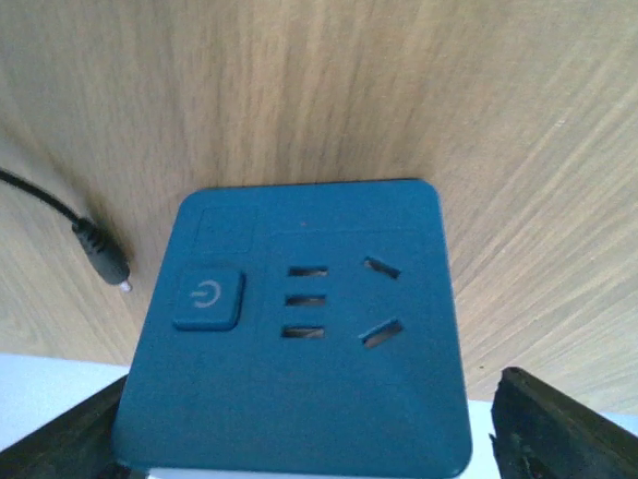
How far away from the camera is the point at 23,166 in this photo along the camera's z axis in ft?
0.329

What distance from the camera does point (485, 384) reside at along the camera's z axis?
0.700 feet

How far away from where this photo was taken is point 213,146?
3.62 inches

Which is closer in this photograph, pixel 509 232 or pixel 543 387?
pixel 543 387

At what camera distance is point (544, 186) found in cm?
9.6

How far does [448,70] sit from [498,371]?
166 millimetres

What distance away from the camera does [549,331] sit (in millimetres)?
159

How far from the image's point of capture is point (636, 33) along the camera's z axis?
0.220ft

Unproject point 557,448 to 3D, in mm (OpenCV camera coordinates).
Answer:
(42, 37, 73)

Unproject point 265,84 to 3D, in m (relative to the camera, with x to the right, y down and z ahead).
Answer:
(-0.010, -0.028, 0.078)

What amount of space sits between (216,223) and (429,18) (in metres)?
0.058

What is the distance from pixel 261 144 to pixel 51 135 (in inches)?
1.79

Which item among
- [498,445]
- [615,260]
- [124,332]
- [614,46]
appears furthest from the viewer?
[124,332]

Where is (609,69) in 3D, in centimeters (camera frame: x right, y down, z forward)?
(4.9, -2.9, 7.2)

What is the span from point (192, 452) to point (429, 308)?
4.7cm

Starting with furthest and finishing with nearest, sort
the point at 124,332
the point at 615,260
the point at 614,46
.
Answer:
1. the point at 124,332
2. the point at 615,260
3. the point at 614,46

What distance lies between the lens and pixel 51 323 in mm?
178

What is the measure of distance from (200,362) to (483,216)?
7.4 cm

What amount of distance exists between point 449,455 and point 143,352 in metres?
0.056

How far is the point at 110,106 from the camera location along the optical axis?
84 millimetres

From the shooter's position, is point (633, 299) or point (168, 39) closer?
point (168, 39)

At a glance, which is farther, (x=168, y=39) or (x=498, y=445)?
(x=498, y=445)

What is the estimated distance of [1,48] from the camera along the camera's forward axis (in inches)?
2.96
